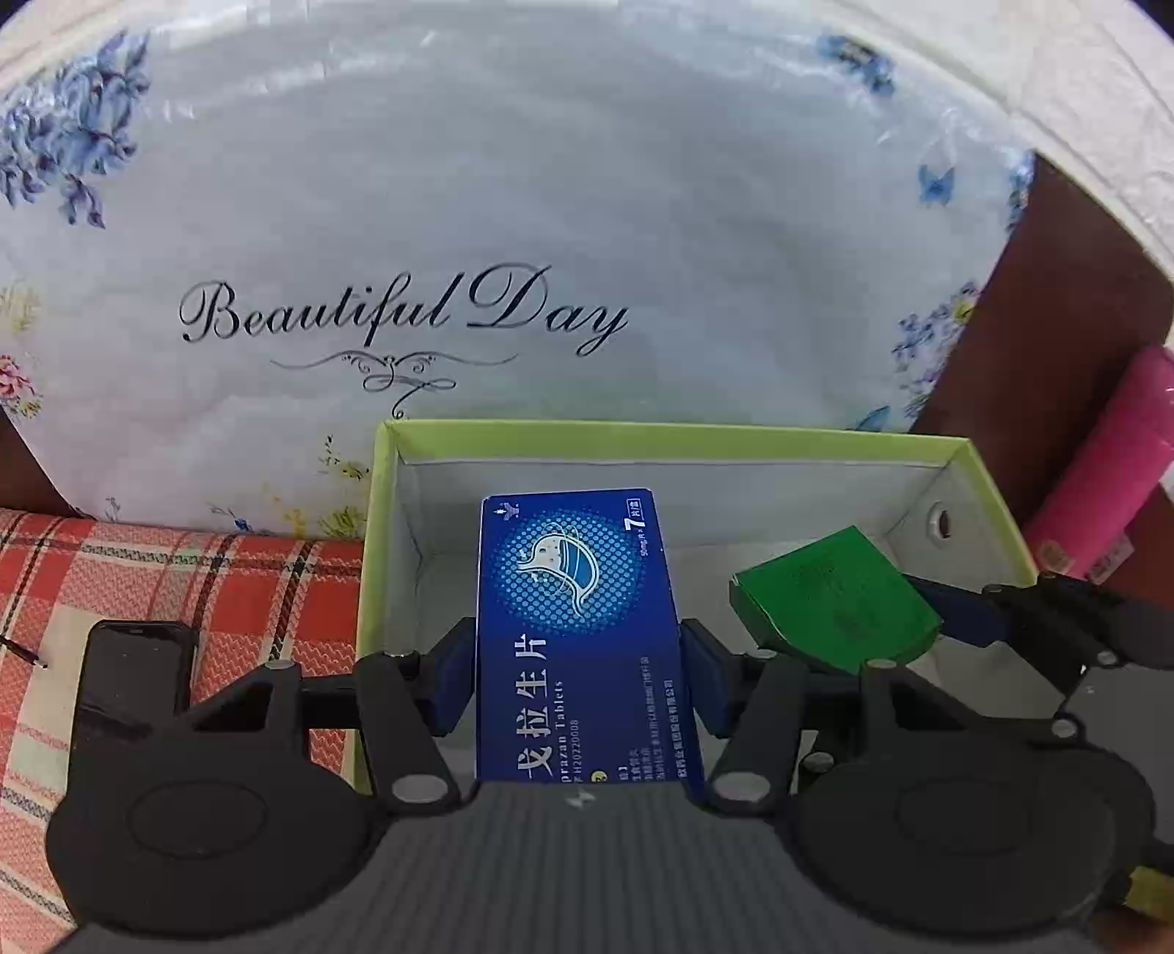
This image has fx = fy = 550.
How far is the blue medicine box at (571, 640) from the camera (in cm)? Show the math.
Physical size ≈ 5.1 cm
Edges: (477, 640), (679, 640)
Size in the image = 679 − 477 = 202 px
Distance from the camera = focal length × physical size / size in the image = 550 × 5.1 / 202 = 13.9 cm
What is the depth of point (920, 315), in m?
0.184
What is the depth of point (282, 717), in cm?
7.2
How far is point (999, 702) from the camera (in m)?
0.191
